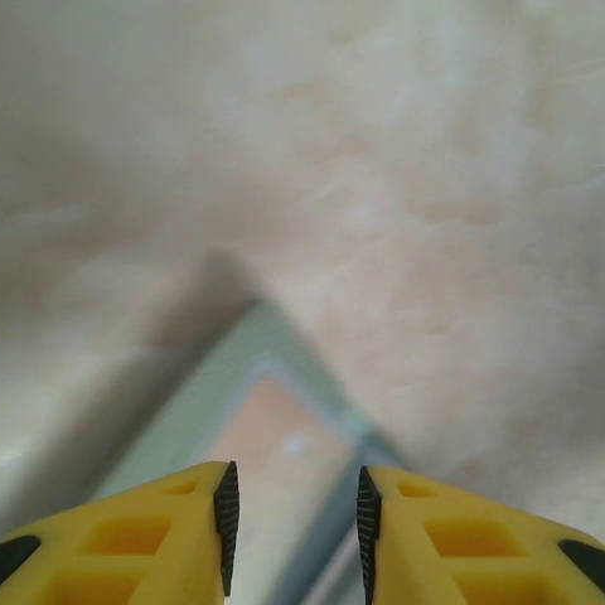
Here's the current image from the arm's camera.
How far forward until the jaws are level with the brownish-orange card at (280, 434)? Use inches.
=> 2.0
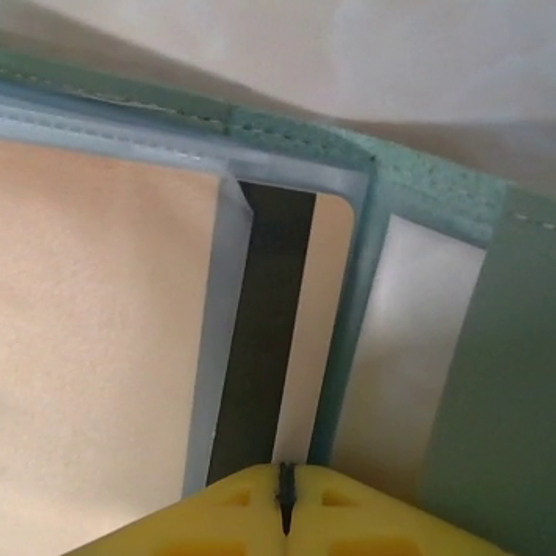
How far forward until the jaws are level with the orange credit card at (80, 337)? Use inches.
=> 0.3
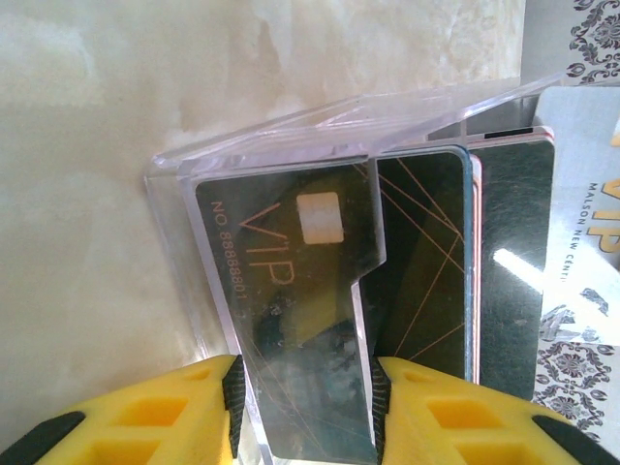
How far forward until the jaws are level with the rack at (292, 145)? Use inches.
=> 0.4
